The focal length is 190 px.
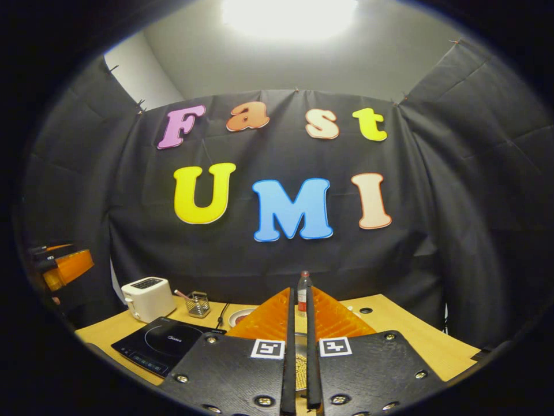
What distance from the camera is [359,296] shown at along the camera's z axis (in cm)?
71.2

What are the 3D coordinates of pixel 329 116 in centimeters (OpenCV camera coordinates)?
(29.5, -61.3, 93.0)

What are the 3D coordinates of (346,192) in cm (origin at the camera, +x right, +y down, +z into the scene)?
(32.5, -8.3, 82.1)

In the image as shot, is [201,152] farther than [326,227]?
Yes

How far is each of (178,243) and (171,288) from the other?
0.911 ft

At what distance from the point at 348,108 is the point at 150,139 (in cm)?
120.9

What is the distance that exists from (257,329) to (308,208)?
2.486ft

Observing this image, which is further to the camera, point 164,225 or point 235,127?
point 235,127

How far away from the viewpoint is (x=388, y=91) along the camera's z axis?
163.2 centimetres

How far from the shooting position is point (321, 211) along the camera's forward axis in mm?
813

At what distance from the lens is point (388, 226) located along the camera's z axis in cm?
76.6

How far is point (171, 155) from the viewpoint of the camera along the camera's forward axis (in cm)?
86.7

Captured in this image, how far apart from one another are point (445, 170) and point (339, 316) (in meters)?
0.993

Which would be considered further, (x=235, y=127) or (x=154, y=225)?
(x=235, y=127)

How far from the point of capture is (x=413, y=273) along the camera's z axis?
2.195ft

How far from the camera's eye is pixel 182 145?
89.3 centimetres

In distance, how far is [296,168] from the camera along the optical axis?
0.864 metres

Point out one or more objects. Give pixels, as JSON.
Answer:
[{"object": "cooktop", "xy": [164, 342]}, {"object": "pot", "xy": [300, 365]}, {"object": "toaster", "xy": [147, 297]}]
